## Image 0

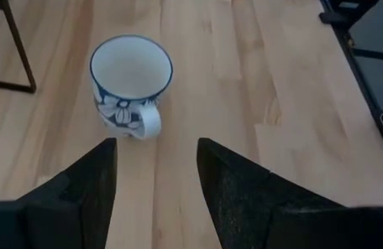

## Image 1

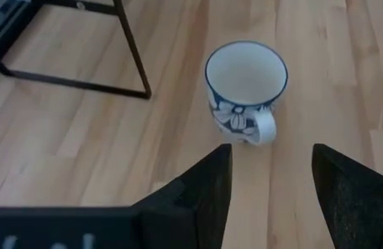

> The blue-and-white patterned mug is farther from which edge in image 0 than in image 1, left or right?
right
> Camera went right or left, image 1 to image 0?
right
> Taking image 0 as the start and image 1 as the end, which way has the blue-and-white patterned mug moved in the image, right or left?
right
